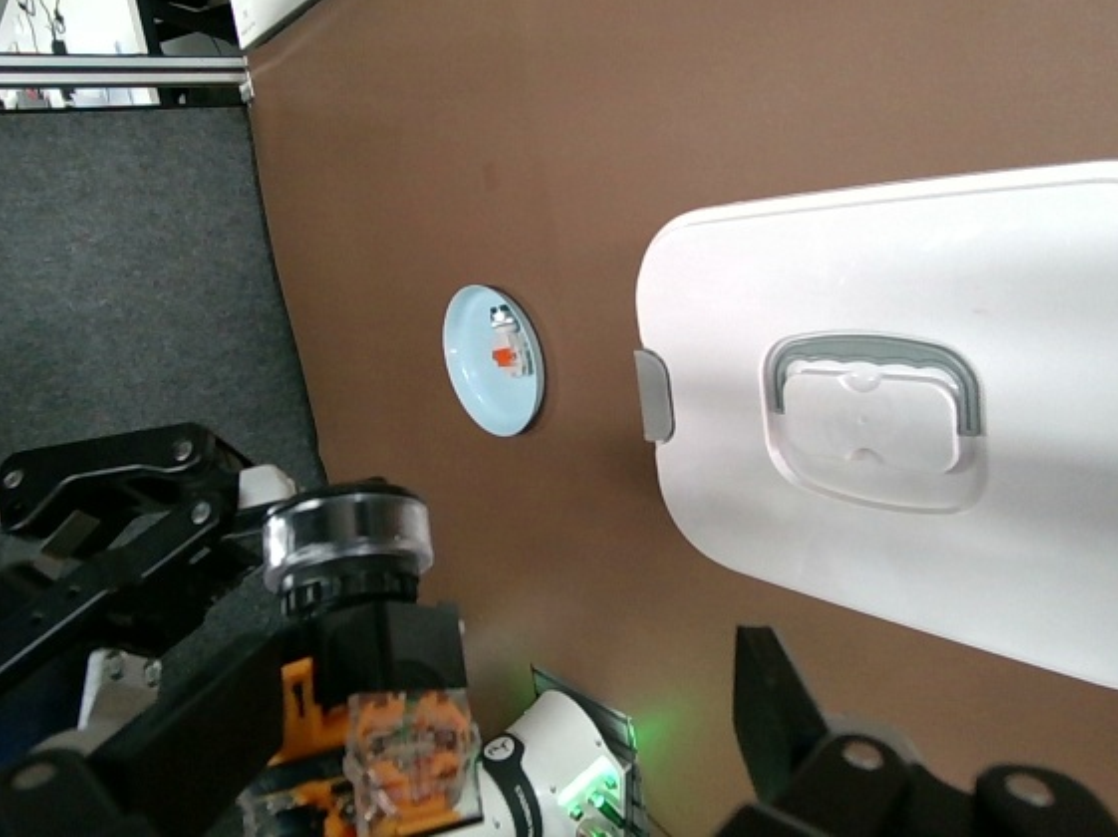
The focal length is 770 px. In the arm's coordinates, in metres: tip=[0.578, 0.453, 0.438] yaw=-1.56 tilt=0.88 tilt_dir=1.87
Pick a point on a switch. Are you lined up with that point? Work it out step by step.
Switch: at (373, 668)
Going straight down, the gripper lands at: (1027, 348)
Offset right in the picture ≈ -0.021 m
Offset up in the picture ≈ -0.007 m
Picture right, in the arm's axes = (cos(yaw), sin(yaw)) = (cos(-1.56), sin(-1.56)) = (0.011, -1.000)
Picture up, in the arm's axes = (-sin(yaw), cos(yaw)) = (1.000, 0.011)
Move = offset right × picture right + offset up × picture up = -0.021 × (0.011, -1.000) + (-0.007) × (1.000, 0.011) = (-0.007, 0.021) m
New position = tip + move = (0.578, 0.453) + (-0.007, 0.021) = (0.571, 0.474) m
Distance to move = √((-0.007)² + 0.021²) = 0.022 m
Lined up (within 0.02 m)? 0.022 ≥ 0.02, so no
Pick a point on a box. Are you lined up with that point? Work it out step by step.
Box: at (1081, 279)
Going straight down, the gripper lands at: (1027, 348)
Offset right in the picture ≈ 0.015 m
Offset up in the picture ≈ 0.035 m
Picture right, in the arm's axes = (cos(yaw), sin(yaw)) = (cos(-1.56), sin(-1.56)) = (0.011, -1.000)
Picture up, in the arm's axes = (-sin(yaw), cos(yaw)) = (1.000, 0.011)
Move = offset right × picture right + offset up × picture up = 0.015 × (0.011, -1.000) + 0.035 × (1.000, 0.011) = (0.035, -0.015) m
New position = tip + move = (0.578, 0.453) + (0.035, -0.015) = (0.613, 0.438) m
Distance to move = √(0.035² + (-0.015)²) = 0.038 m
Lined up (within 0.02 m)? 0.038 ≥ 0.02, so no
